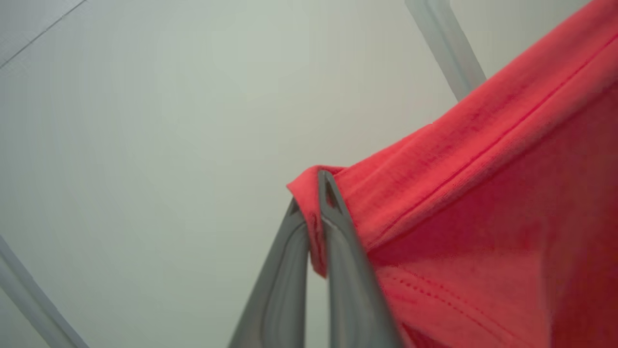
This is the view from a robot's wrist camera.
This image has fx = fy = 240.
Question: The surface at <212, 131>: less than 300 mm from camera?
A) No B) Yes
Answer: A)

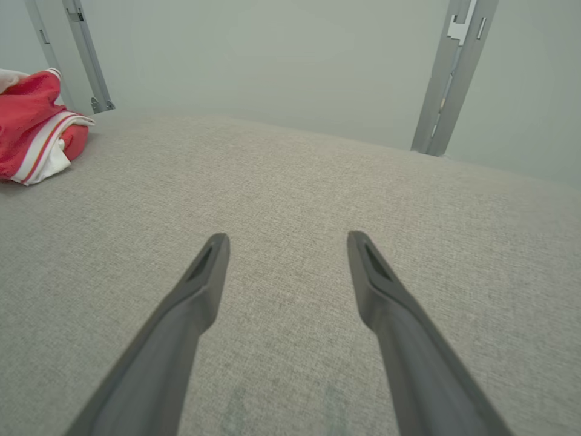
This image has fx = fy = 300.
Question: The surface at <430, 26>: less than 400 mm from camera?
A) No B) Yes
Answer: A)

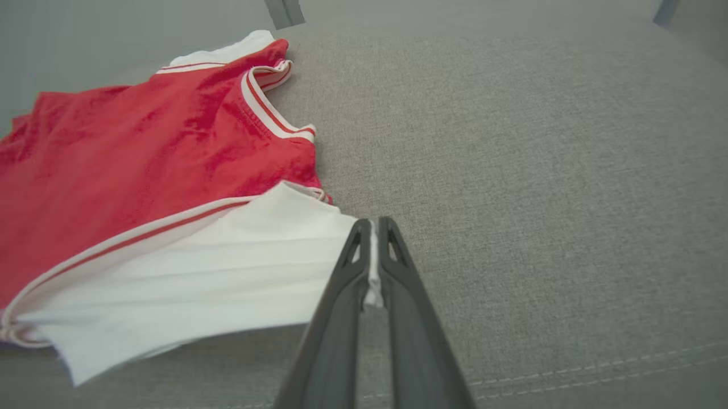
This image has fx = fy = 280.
Question: The surface at <118, 389>: less than 100 mm from camera?
A) No B) Yes
Answer: A)

